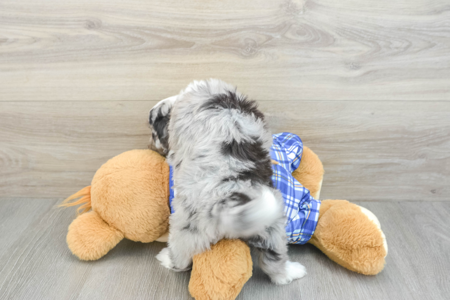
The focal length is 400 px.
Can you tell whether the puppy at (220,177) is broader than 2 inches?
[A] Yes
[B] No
A
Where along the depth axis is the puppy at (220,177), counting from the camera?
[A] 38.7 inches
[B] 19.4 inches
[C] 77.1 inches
B
